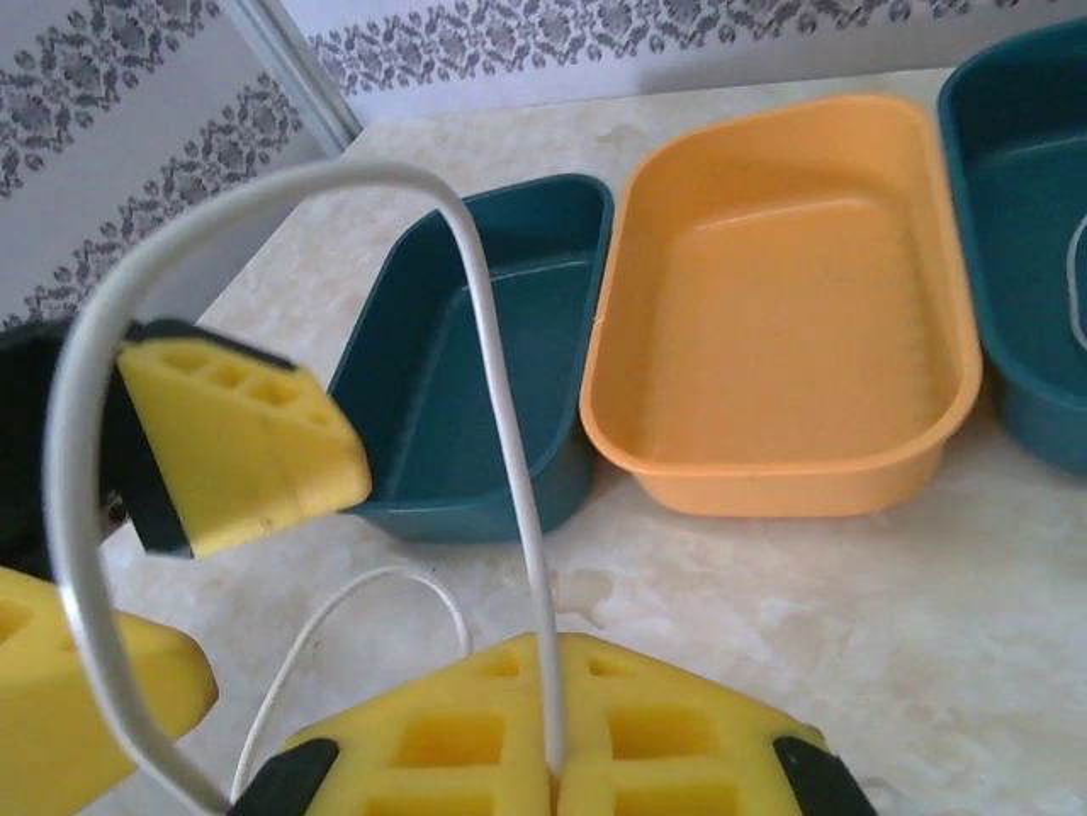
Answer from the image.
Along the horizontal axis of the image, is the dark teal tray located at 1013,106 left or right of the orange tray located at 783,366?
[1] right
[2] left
[1]
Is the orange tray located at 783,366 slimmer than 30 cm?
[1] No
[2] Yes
[2]
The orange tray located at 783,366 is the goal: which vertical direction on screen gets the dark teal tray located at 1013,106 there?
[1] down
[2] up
[1]
